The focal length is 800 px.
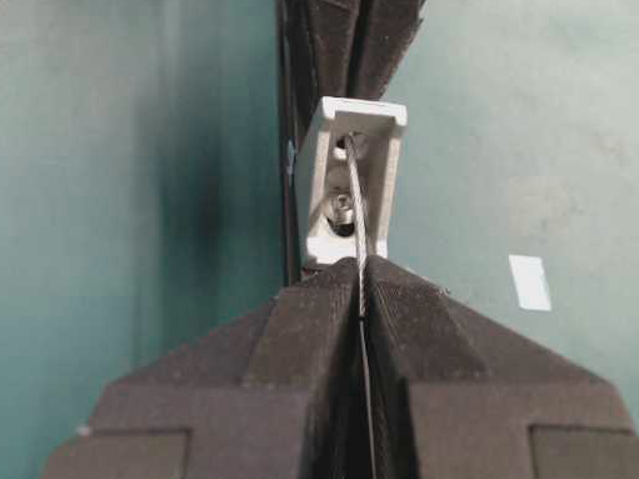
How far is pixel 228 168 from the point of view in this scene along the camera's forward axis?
230 mm

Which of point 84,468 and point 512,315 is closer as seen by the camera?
point 84,468

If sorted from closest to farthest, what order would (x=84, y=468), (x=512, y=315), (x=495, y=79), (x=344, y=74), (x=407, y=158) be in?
(x=84, y=468) < (x=344, y=74) < (x=512, y=315) < (x=407, y=158) < (x=495, y=79)

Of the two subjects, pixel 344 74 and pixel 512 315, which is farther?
pixel 512 315

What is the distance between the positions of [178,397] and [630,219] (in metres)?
0.21

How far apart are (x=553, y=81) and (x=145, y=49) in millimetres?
142

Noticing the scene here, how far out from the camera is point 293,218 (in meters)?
0.20

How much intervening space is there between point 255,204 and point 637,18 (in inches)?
7.32

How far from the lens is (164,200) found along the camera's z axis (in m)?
0.22

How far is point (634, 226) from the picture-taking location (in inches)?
10.14

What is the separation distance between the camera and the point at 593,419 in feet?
0.29

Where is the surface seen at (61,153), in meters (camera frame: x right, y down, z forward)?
(-0.070, -0.024, 0.219)

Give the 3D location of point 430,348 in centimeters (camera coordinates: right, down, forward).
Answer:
(1.5, 1.5, 10.6)

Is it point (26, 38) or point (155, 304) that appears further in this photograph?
point (26, 38)

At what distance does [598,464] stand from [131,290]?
5.55 inches

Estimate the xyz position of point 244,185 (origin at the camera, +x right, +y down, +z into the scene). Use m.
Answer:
(-0.021, -0.015, 0.228)

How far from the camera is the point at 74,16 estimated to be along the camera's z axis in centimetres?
24.4

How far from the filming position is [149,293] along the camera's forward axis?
8.06 inches

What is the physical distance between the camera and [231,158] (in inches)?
9.13

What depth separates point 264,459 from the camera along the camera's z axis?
7.9cm

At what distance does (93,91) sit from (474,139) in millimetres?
120

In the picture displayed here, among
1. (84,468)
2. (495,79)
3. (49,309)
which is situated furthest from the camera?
(495,79)

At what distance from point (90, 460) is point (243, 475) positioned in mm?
20
